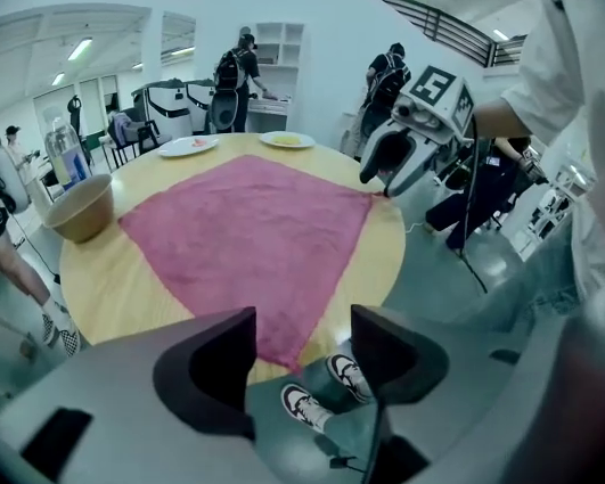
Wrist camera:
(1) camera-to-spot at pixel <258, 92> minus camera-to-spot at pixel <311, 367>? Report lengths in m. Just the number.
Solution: 1.84
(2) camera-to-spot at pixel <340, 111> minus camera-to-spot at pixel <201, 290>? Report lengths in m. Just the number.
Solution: 1.94
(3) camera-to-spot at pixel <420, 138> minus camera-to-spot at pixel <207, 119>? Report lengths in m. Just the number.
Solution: -1.84
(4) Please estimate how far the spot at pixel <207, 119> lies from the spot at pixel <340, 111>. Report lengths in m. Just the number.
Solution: 2.02
